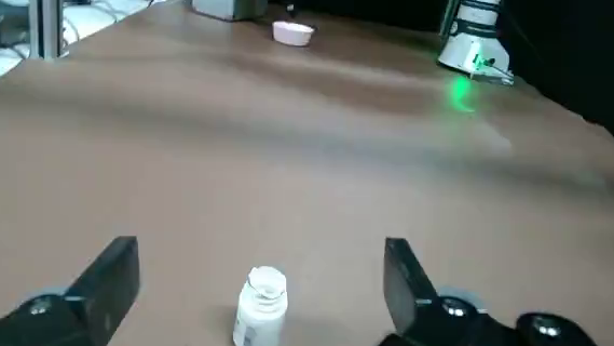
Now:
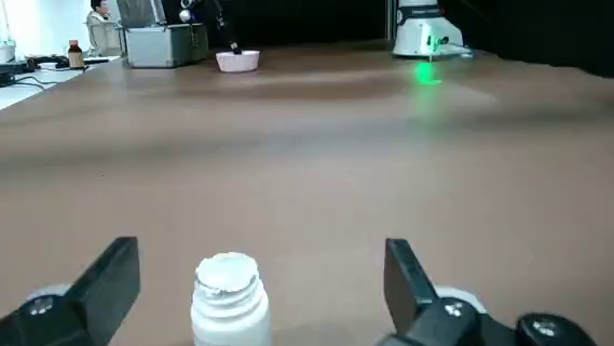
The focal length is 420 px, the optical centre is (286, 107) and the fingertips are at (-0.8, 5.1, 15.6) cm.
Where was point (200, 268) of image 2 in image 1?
[251, 274]
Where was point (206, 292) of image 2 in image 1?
[252, 291]
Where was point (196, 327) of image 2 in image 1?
[241, 309]
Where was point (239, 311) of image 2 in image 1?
[270, 309]
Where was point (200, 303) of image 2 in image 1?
[246, 296]
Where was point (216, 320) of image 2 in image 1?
[254, 310]
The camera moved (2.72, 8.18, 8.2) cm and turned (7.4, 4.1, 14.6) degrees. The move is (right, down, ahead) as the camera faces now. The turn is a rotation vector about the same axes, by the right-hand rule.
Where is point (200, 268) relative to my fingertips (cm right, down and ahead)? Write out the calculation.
Match in image 1: (251, 274)
Lens distortion: small
With the camera's turn undone = (251, 274) rotated by (-7.4, -4.1, -14.6) degrees = (271, 349)
Parallax in y = 349 - 268 = 81 px
Pixels from centre = 349 - 107 = 242 px
Depth = (focal length * move down - pixels from centre * move ahead) / parallax = (420 * 8.18 - 242 * 8.2) / 81 = (3435.6 - 1984.4) / 81 = 1451.2 / 81 = 17.9 cm
Right of the camera = (x - centre x) * depth / focal length = (200 - 286) * 17.9 / 420 = -3.7 cm
Down from the camera = (y - centre y) * depth / focal length = (268 - 107) * 17.9 / 420 = 6.9 cm
Offset = (right, down, depth) - fingertips = (-3.7, 6.9, 17.9) - (-0.8, 5.1, 15.6) = (-2.9, 1.8, 2.3) cm
Between the fingers? no
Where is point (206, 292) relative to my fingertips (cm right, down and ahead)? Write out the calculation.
Match in image 1: (252, 291)
Lens distortion: small
With the camera's turn undone = (252, 291) rotated by (-7.4, -4.1, -14.6) degrees = (277, 367)
Parallax in y = 367 - 292 = 75 px
Pixels from centre = 367 - 107 = 260 px
Depth = (focal length * move down - pixels from centre * move ahead) / parallax = (420 * 8.18 - 260 * 8.2) / 75 = (3435.6 - 2132) / 75 = 1303.6 / 75 = 17.4 cm
Right of the camera = (x - centre x) * depth / focal length = (206 - 286) * 17.4 / 420 = -3.3 cm
Down from the camera = (y - centre y) * depth / focal length = (292 - 107) * 17.4 / 420 = 7.7 cm
Offset = (right, down, depth) - fingertips = (-3.3, 7.7, 17.4) - (-0.8, 5.1, 15.6) = (-2.5, 2.6, 1.8) cm
Between the fingers? no
